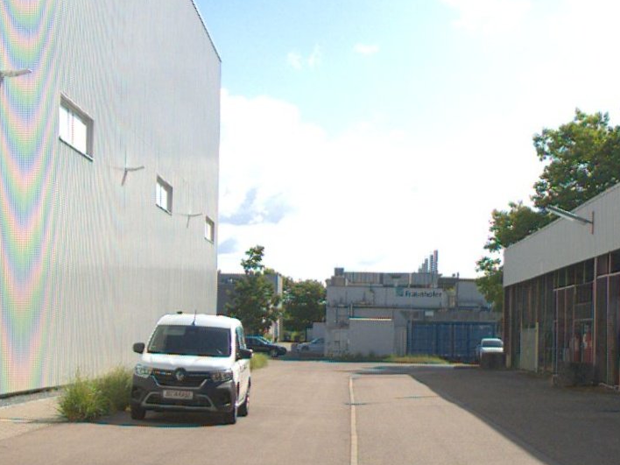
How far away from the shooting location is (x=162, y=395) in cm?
2356

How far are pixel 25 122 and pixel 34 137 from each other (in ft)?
2.74

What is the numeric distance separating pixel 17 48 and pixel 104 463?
13998 mm

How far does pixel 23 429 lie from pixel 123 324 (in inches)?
828

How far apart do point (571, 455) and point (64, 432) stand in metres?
7.50

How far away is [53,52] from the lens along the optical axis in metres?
32.0

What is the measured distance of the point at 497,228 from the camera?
79.1m

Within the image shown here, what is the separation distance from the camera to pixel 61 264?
1301 inches

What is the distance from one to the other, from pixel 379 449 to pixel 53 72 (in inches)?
603

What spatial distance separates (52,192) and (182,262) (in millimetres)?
24330

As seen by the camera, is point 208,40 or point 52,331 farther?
point 208,40

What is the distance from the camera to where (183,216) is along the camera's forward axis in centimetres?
5642

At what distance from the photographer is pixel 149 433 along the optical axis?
21433mm

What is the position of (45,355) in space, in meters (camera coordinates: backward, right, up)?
(-31.34, -5.82, -2.57)

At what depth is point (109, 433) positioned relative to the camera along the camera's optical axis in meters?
20.9

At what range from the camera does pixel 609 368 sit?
41.5 metres

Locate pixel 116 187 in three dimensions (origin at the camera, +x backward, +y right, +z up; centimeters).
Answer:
(-4058, -548, 118)

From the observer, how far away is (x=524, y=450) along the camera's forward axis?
62.5ft

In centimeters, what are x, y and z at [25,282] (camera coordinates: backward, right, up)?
(-2944, -584, -99)
